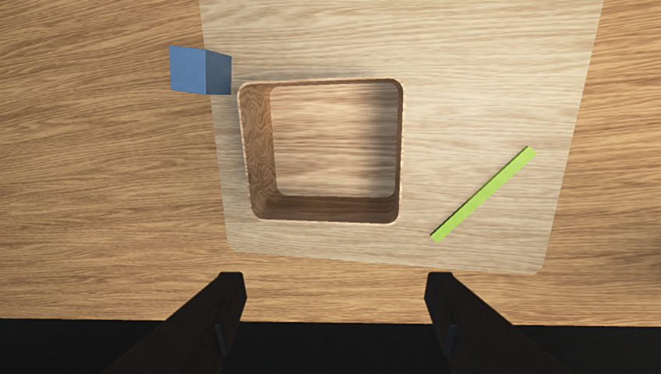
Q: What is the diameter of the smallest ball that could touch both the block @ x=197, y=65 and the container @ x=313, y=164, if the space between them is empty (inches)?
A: ~1.7 inches
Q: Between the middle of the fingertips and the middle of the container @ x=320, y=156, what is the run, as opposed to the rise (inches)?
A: ~1.6 inches
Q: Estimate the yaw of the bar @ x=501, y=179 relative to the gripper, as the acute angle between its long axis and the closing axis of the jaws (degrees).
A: ~51°
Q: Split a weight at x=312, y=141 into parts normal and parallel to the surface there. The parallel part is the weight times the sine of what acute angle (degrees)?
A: ~0°
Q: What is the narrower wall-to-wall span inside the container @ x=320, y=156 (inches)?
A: ~4.8 inches
